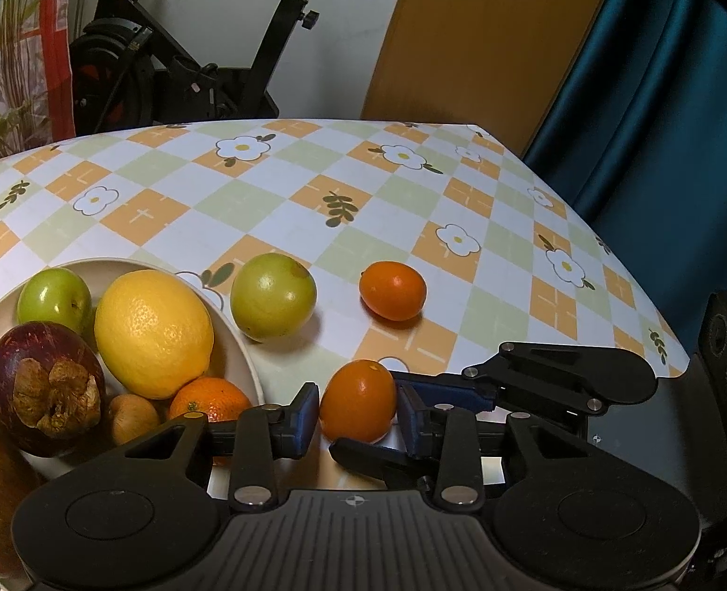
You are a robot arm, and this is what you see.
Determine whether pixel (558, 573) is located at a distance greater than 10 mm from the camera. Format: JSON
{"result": true}

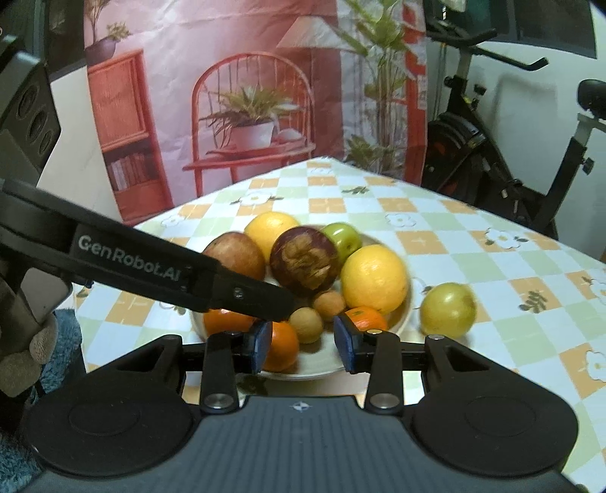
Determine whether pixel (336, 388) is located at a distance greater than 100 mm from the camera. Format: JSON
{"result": true}

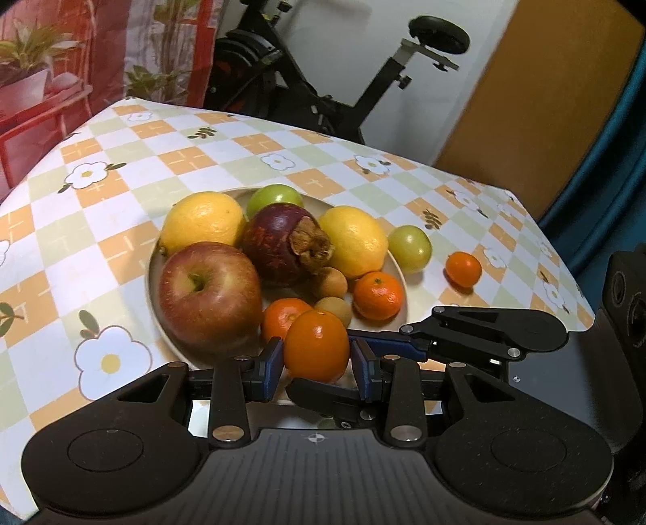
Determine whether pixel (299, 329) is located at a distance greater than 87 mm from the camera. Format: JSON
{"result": true}

